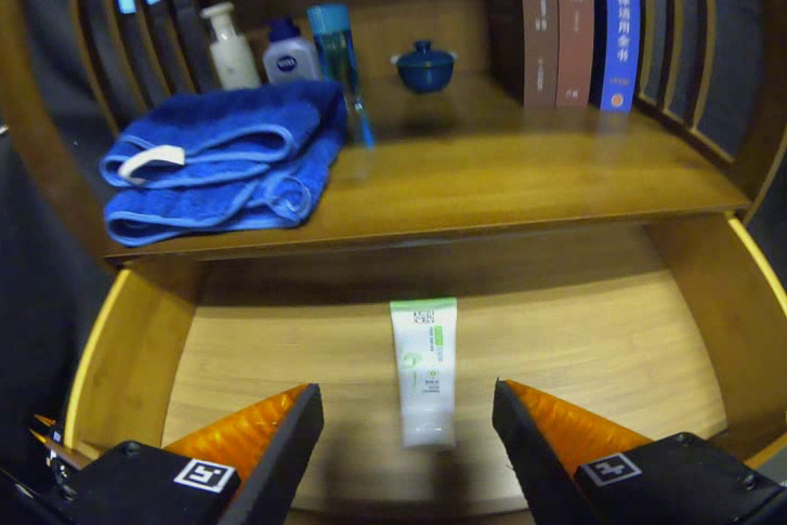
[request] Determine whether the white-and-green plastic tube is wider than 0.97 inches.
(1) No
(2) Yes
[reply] (2)
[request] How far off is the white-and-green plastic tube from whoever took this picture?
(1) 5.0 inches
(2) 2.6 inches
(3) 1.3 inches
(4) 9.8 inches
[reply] (4)
